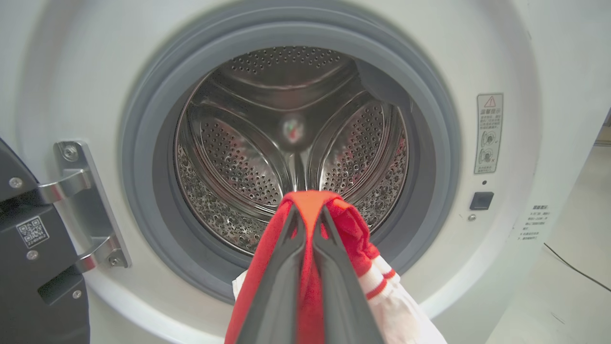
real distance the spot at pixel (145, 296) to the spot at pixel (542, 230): 42.7cm
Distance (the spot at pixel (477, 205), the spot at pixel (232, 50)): 25.7cm
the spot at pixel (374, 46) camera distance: 16.8cm
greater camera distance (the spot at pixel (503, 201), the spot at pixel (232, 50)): the spot at pixel (503, 201)
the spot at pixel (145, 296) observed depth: 26.0cm
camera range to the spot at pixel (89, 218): 20.9cm
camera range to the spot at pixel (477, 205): 22.4cm
